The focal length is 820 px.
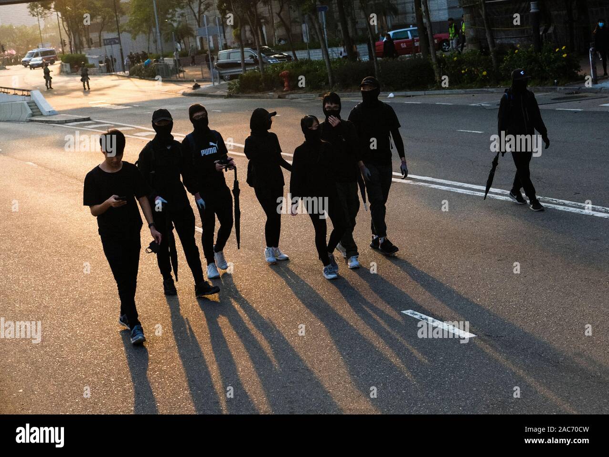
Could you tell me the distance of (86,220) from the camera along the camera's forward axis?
1305cm

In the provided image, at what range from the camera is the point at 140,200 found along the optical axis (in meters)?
7.34

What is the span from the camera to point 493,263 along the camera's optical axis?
28.4ft

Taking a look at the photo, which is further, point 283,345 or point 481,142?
point 481,142

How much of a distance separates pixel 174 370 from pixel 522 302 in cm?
316

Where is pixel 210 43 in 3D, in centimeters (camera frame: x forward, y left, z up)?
(7173, 827, 1626)

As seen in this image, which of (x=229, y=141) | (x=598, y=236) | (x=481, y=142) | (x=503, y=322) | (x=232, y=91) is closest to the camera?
(x=503, y=322)

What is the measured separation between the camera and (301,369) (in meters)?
6.37

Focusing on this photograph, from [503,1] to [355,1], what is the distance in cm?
3460

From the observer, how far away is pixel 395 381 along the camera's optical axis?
5947 millimetres

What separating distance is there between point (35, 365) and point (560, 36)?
106 ft

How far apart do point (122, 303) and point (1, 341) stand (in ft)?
4.35

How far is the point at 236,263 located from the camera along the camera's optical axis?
9764 millimetres

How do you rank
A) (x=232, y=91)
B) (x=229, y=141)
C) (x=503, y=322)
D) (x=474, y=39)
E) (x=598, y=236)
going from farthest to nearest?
(x=232, y=91), (x=474, y=39), (x=229, y=141), (x=598, y=236), (x=503, y=322)

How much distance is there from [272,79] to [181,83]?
1605 centimetres

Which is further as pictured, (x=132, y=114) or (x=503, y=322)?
(x=132, y=114)

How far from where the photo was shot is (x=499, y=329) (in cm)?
677

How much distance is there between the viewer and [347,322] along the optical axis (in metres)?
7.32

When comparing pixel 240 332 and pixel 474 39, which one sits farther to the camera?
pixel 474 39

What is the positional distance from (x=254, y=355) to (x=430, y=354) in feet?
4.76

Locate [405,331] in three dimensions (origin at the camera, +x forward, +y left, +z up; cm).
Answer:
(696, -86, -88)

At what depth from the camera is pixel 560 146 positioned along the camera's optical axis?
1518 cm

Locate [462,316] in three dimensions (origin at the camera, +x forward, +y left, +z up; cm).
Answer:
(718, -139, -77)
